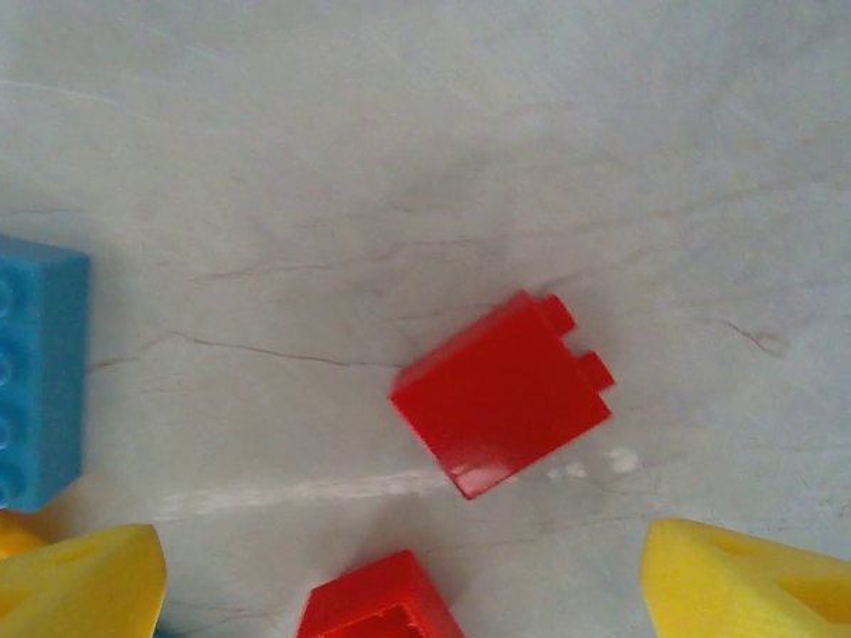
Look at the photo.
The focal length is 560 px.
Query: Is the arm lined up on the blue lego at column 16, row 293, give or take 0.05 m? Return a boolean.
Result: False
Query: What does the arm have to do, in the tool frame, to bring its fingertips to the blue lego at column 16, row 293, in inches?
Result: Left by 3.3 in, up by 1.1 in and forward by 1.7 in
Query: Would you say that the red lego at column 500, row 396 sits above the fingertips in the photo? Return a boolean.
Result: True
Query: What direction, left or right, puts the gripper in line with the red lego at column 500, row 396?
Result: Right
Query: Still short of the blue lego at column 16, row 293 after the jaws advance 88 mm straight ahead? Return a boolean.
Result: False
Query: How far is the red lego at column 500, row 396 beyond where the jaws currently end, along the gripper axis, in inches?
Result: Around 1.4 in
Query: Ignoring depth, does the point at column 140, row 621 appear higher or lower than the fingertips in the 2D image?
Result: Lower
